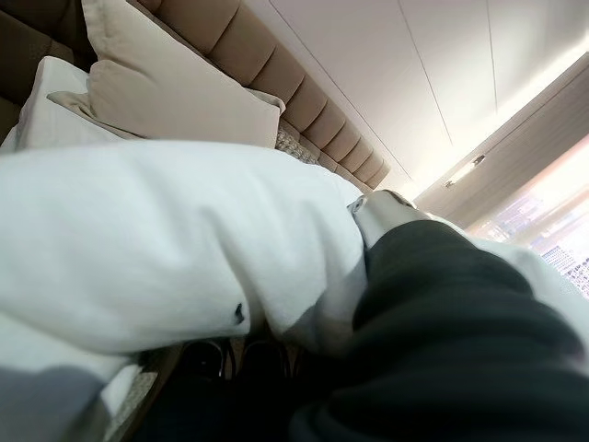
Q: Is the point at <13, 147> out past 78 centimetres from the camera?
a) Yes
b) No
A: b) No
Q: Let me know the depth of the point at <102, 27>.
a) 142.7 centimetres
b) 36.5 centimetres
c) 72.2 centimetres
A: c) 72.2 centimetres
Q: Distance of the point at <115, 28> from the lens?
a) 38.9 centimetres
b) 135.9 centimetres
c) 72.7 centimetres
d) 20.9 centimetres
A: c) 72.7 centimetres
